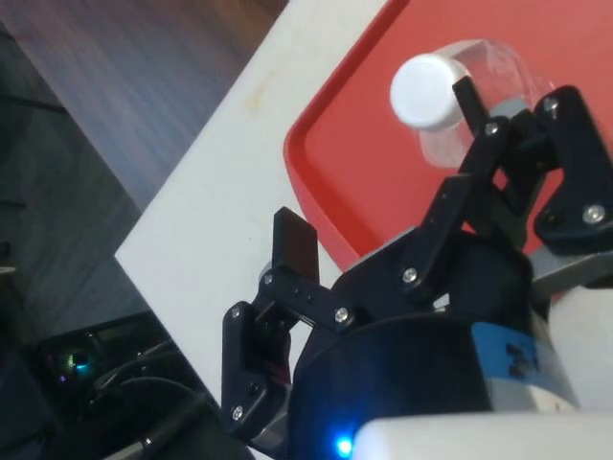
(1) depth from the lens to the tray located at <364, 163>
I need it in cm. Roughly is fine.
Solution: 52
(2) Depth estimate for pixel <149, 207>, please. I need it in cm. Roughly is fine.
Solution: 66
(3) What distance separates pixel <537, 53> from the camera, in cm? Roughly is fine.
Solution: 44
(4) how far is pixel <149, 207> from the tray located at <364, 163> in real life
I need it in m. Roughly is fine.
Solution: 0.27
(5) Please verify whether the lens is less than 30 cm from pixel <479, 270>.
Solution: yes
